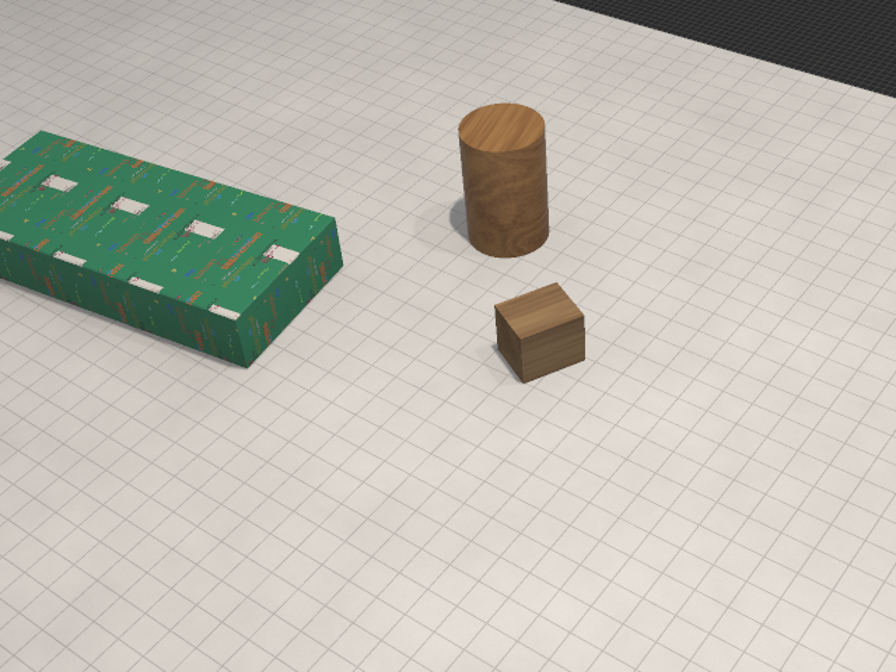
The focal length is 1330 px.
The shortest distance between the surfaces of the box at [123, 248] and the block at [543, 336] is 11.0 cm.
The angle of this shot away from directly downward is 48 deg.
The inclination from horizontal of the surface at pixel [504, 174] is 90 deg.
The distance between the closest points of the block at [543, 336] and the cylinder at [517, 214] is 6.2 cm.
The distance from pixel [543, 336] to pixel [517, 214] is 9.5 cm.
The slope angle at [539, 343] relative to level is 90 deg.
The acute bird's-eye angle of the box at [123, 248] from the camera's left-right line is 30 deg.
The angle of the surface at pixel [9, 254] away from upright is 0 deg.
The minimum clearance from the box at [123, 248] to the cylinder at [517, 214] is 7.2 cm.
